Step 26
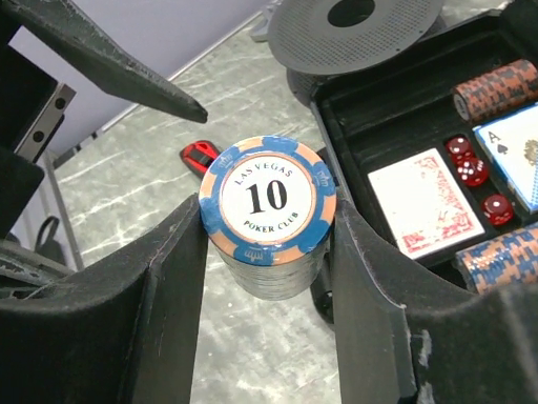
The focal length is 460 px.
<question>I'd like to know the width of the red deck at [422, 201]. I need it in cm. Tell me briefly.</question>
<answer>The red deck at [422, 201]: about 6.5 centimetres.</answer>
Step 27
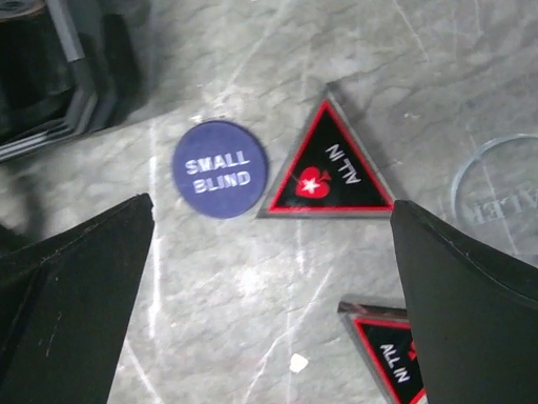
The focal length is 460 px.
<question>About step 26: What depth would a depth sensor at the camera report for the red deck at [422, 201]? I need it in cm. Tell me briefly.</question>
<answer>Estimated at 38.0 centimetres.</answer>
